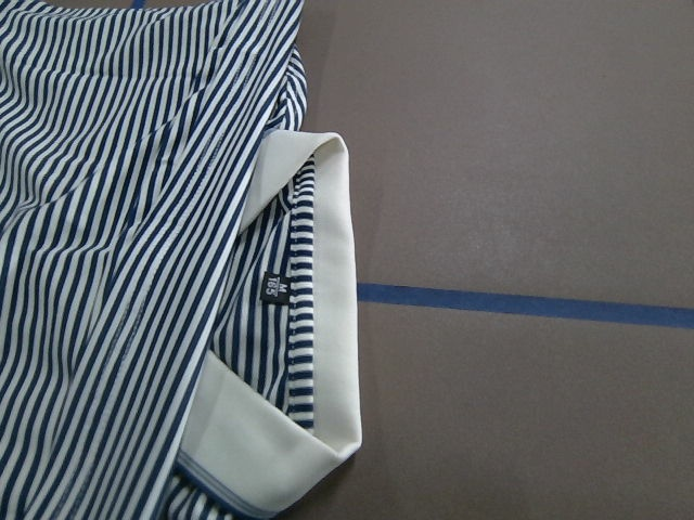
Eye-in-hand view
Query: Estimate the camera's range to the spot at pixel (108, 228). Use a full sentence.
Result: From the look of it, the spot at pixel (108, 228) is 25.8 centimetres from the camera.
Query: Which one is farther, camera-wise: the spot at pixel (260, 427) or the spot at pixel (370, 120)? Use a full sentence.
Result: From the camera's viewpoint, the farther of the spot at pixel (260, 427) and the spot at pixel (370, 120) is the spot at pixel (370, 120).
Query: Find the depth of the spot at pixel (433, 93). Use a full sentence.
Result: From the look of it, the spot at pixel (433, 93) is 31.1 centimetres from the camera.
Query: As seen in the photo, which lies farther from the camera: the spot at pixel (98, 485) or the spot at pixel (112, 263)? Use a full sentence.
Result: Of the two, the spot at pixel (98, 485) and the spot at pixel (112, 263), the farther is the spot at pixel (112, 263).
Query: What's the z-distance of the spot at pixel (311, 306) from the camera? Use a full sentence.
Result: The spot at pixel (311, 306) appears at a camera distance of 23.0 centimetres.
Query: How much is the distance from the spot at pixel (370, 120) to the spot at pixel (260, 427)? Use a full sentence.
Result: A string stretched from the spot at pixel (370, 120) to the spot at pixel (260, 427) would measure 18.7 centimetres.
